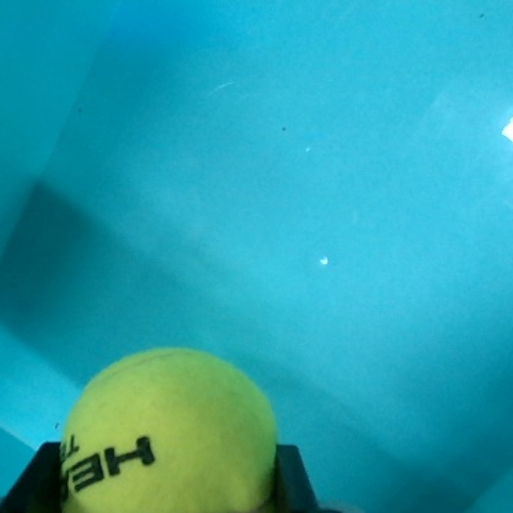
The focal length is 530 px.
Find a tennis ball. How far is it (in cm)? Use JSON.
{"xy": [169, 440], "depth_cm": 12.8}
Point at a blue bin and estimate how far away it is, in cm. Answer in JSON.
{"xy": [344, 171], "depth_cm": 18.8}
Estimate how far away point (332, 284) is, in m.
0.201
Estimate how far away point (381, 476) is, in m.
0.221
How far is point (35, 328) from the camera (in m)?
0.233
